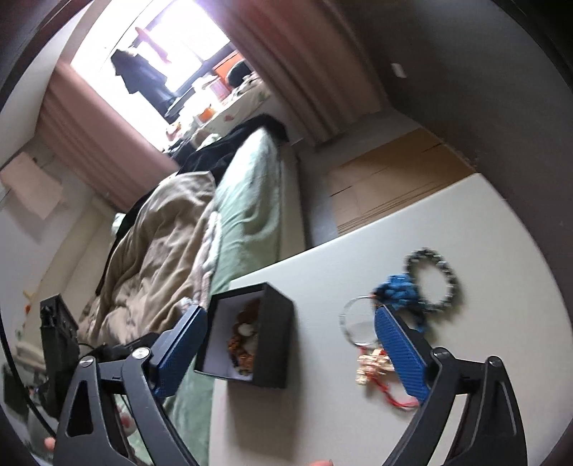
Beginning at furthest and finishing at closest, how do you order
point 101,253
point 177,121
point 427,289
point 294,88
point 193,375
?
point 177,121 → point 101,253 → point 294,88 → point 193,375 → point 427,289

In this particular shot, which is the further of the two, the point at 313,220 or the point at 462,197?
the point at 313,220

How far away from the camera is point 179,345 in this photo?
0.078 metres

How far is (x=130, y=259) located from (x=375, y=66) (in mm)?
1723

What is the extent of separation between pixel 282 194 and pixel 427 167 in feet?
2.227

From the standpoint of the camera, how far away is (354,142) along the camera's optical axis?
4.204ft

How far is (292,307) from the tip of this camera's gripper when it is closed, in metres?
0.154

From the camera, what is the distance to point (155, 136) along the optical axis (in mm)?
1804

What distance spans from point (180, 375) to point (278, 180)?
88.5cm

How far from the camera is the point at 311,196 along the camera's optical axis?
1.216 m

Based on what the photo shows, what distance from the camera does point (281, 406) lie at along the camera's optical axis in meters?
0.202

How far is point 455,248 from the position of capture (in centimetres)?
18.8

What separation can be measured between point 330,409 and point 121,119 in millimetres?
2136

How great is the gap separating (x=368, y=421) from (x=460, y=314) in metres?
0.131

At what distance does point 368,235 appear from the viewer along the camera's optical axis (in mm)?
274

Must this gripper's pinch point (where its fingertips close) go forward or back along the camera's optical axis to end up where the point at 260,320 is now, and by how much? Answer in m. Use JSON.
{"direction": "forward", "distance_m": 0.091}

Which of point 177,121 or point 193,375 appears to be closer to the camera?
point 193,375

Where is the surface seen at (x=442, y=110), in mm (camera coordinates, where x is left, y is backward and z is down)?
(-670, -655, -596)

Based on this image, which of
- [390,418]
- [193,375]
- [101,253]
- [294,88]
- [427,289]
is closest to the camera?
[390,418]

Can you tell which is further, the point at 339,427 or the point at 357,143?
the point at 357,143

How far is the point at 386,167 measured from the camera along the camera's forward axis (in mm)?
980

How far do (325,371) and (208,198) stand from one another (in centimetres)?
61.4

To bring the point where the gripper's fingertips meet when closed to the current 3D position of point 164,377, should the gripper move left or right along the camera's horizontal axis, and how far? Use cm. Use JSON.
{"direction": "left", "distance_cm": 4.9}

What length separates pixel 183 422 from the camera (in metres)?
0.253

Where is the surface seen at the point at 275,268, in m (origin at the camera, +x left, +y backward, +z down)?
(0.022, -0.346, 0.034)

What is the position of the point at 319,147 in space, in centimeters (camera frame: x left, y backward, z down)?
(-22.5, -150.1, -73.3)

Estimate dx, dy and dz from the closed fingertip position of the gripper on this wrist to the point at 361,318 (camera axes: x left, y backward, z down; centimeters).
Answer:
(-7.6, -8.9, 4.0)
